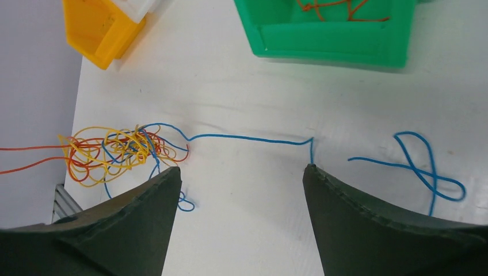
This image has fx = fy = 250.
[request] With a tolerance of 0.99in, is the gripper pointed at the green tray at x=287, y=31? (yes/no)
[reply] No
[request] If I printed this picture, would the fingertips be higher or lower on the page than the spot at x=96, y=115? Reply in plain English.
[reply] The fingertips are lower in the picture.
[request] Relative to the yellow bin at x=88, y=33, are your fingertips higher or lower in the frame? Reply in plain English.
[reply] The fingertips are lower in the frame.
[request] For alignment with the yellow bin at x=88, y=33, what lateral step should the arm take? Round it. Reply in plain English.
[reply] That's 11in to the left.
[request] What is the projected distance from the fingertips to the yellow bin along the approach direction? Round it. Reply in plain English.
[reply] 13in from the fingertips.
